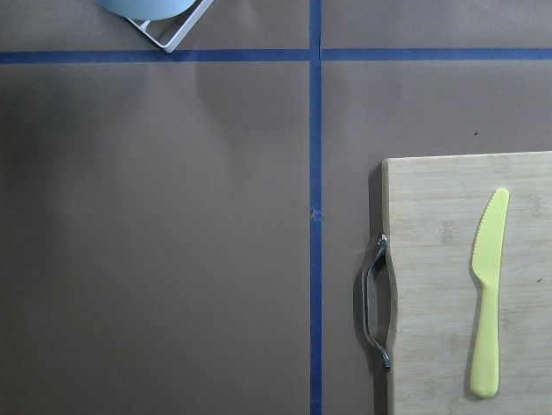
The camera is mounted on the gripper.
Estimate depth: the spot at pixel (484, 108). Approximately 34.8 cm
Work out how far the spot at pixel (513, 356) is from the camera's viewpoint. Approximately 34.3 cm
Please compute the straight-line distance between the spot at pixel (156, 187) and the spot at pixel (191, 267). Approximately 7.5 cm
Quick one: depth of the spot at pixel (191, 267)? Approximately 35.1 cm
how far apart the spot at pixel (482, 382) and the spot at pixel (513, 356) Approximately 3.5 cm
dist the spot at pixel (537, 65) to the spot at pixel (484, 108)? Approximately 5.9 cm
